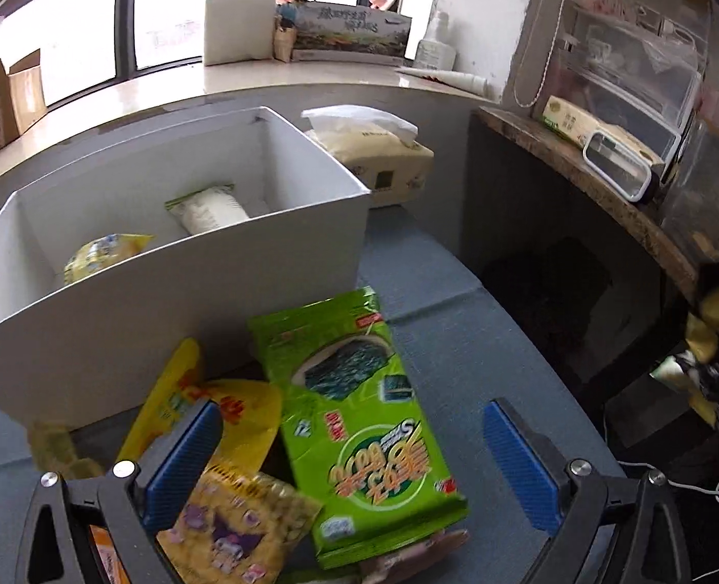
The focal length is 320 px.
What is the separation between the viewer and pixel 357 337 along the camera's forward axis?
0.172 metres

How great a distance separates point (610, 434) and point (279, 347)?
114.6 cm

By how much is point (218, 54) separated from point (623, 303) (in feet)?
4.672

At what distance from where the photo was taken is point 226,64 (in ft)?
1.680

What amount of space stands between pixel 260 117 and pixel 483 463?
364mm

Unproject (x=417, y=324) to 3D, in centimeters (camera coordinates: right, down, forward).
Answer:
(4.9, 2.7, 26.3)

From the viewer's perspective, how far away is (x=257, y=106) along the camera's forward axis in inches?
13.36

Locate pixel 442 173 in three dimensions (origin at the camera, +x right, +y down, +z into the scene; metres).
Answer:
(0.168, -0.241, 0.593)

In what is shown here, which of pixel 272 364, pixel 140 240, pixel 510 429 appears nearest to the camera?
pixel 510 429

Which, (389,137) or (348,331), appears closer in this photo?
(348,331)

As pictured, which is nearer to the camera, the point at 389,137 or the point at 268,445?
the point at 268,445

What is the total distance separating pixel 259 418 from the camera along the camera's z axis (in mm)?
144

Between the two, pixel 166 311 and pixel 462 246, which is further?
pixel 462 246

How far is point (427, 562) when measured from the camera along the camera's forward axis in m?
0.122

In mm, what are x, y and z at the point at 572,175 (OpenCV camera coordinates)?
(329, -185, 383)

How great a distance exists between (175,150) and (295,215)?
20.7cm

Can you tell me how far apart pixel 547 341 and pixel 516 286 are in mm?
231

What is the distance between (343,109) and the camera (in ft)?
0.989

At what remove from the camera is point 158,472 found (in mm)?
59

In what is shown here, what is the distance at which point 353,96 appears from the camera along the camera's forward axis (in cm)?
39.3

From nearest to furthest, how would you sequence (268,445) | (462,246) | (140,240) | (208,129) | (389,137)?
(268,445)
(140,240)
(208,129)
(389,137)
(462,246)

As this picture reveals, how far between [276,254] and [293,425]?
0.087 metres

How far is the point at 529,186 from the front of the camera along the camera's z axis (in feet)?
2.571
